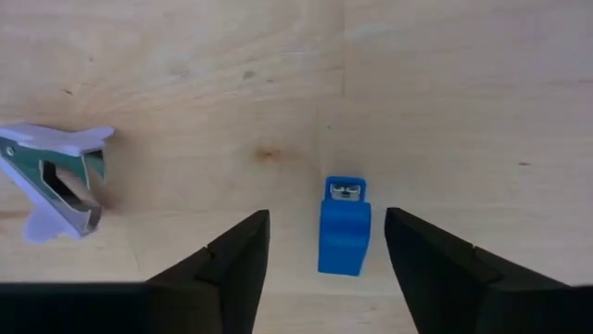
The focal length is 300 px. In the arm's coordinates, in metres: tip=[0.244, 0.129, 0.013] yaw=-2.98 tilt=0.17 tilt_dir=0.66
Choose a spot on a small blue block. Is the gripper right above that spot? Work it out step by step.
Small blue block: at (345, 238)
Where the gripper would land: (327, 220)
Offset right in the picture: about 0.007 m
Offset up in the picture: about -0.003 m
Picture right, in the arm's axes = (cos(yaw), sin(yaw)) = (cos(-2.98), sin(-2.98)) = (-0.987, -0.161)
Picture up, in the arm's axes = (-sin(yaw), cos(yaw)) = (0.161, -0.987)
Move = offset right * picture right + offset up * picture up = 0.007 * (-0.987, -0.161) + (-0.003) * (0.161, -0.987) = (-0.007, 0.002) m
New position = tip + move = (0.244, 0.129) + (-0.007, 0.002) = (0.237, 0.131) m
Distance to move = sqrt((-0.007)^2 + 0.002^2) = 0.007 m
Lined up (within 0.02 m)? 0.007 < 0.02, so yes
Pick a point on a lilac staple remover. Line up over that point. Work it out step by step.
Lilac staple remover: at (56, 178)
Where the gripper would land: (327, 220)
Offset right in the picture: about -0.116 m
Offset up in the picture: about 0.006 m
Picture right, in the arm's axes = (cos(yaw), sin(yaw)) = (cos(-2.98), sin(-2.98)) = (-0.987, -0.161)
Picture up, in the arm's axes = (-sin(yaw), cos(yaw)) = (0.161, -0.987)
Move = offset right * picture right + offset up * picture up = -0.116 * (-0.987, -0.161) + 0.006 * (0.161, -0.987) = (0.115, 0.013) m
New position = tip + move = (0.244, 0.129) + (0.115, 0.013) = (0.359, 0.142) m
Distance to move = sqrt(0.115^2 + 0.013^2) = 0.116 m
Lined up before moving (within 0.02 m)? 0.116 >= 0.02, so no
